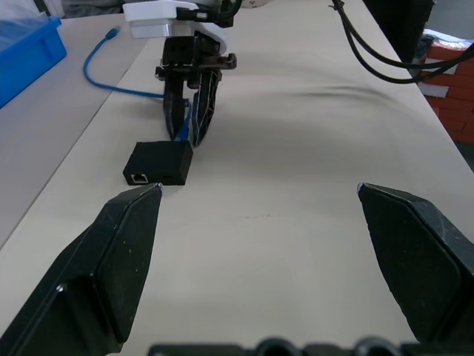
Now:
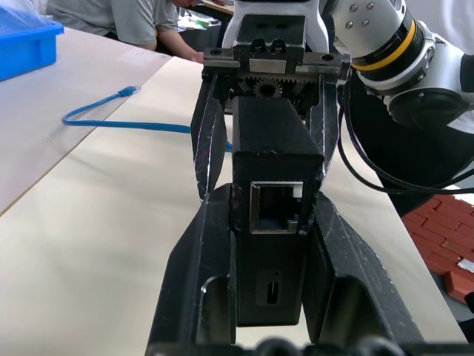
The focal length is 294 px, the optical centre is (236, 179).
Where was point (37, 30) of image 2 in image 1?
[36, 30]
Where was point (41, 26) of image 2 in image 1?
[40, 25]
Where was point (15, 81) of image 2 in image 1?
[38, 83]
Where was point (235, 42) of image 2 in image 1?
moved
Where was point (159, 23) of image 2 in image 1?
out of view
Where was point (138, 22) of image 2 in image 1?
out of view
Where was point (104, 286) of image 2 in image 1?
hidden
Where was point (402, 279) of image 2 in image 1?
[423, 164]
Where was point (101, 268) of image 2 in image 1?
hidden
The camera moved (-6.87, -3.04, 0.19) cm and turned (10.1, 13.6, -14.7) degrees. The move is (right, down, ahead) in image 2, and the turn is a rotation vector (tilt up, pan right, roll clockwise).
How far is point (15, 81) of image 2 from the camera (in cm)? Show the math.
Match in image 1: (38, 83)
Lens distortion: small
With the camera's turn undone = (38, 83) rotated by (-10.1, -13.6, 14.7) degrees = (-35, 62)
Shift in x = -35 - 15 = -50 px
Pixels from centre = -35 - 236 = -271 px
Depth = (focal length * move right - pixels from centre * move ahead) / shift = (294 * (-6.87) - (-271) * 0.19) / (-50) = (-2019.78 - (-51.49)) / (-50) = -1968.29 / (-50) = 39.4 cm
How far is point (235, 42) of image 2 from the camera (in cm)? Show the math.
Match in image 1: it moved, so can't triangulate
Depth: about 13.6 cm
